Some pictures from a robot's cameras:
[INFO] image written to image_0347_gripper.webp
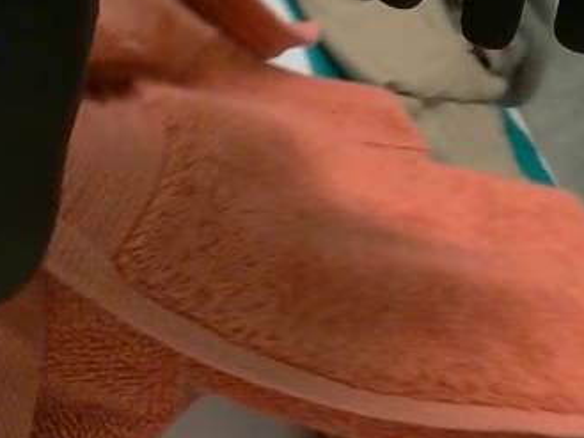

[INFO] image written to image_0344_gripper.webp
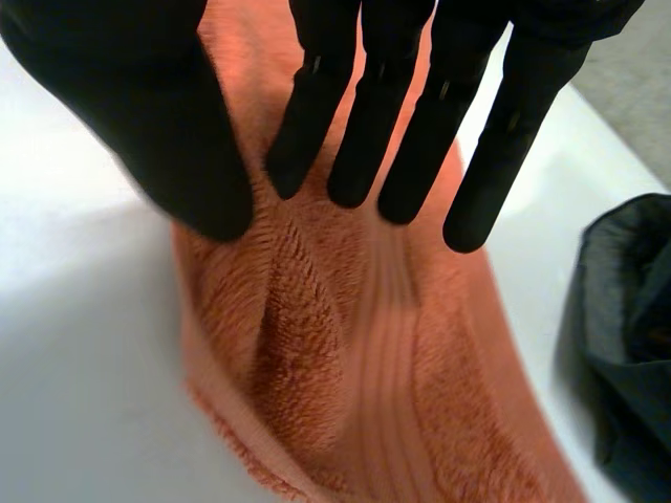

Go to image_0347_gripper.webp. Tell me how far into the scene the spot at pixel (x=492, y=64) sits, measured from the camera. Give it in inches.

22

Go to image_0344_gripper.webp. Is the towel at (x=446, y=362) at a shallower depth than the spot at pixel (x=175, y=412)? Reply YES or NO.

NO

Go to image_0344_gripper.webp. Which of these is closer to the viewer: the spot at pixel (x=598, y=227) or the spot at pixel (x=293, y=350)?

spot at pixel (x=293, y=350)

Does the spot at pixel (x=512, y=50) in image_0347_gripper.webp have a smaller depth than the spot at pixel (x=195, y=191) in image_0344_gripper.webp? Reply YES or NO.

NO

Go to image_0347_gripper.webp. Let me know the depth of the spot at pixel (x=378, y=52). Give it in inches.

18

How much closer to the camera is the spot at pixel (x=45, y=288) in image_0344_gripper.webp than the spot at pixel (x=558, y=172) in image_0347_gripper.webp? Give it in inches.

25

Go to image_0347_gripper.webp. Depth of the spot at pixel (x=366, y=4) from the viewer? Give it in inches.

18

